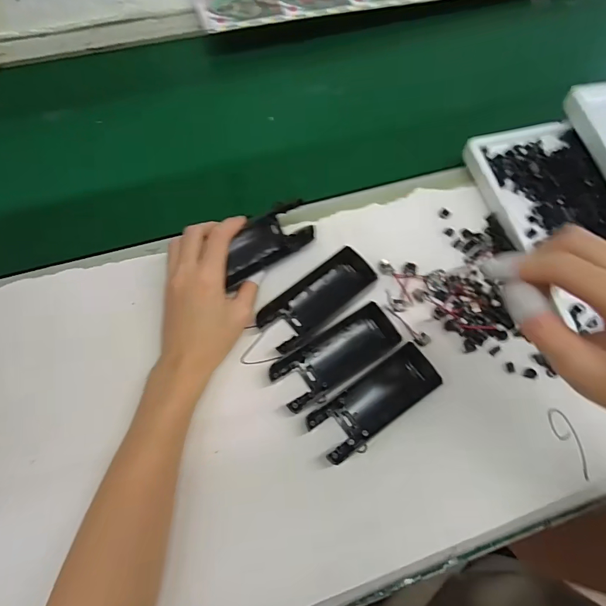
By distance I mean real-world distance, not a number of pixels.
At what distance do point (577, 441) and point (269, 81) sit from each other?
501 millimetres

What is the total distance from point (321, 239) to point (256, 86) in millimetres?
243

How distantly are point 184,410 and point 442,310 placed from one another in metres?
0.24

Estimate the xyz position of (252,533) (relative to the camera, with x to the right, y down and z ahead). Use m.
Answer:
(-0.038, 0.173, 0.305)

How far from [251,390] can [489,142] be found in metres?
0.36

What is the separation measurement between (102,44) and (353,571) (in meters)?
0.63

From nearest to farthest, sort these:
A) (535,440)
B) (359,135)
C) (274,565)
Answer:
1. (274,565)
2. (535,440)
3. (359,135)

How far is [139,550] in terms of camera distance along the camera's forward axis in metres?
0.27

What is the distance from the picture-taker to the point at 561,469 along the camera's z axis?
31.9 cm

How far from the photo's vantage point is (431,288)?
373 mm

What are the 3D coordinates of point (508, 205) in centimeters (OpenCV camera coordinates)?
(20.5, -9.8, 39.9)

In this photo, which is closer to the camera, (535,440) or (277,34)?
(535,440)

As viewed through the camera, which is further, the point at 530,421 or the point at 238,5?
the point at 238,5

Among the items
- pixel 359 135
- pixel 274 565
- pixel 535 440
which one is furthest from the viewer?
pixel 359 135

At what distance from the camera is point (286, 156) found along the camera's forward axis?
1.664ft

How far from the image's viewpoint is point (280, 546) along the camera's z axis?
30.2cm

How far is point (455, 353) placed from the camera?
0.36m

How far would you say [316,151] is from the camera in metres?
0.51

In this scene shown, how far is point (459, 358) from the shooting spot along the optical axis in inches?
13.98

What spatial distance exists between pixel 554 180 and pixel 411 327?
22.5 cm

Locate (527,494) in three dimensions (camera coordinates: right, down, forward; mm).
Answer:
(175, 149, 312)

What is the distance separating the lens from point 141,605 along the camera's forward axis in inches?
10.34
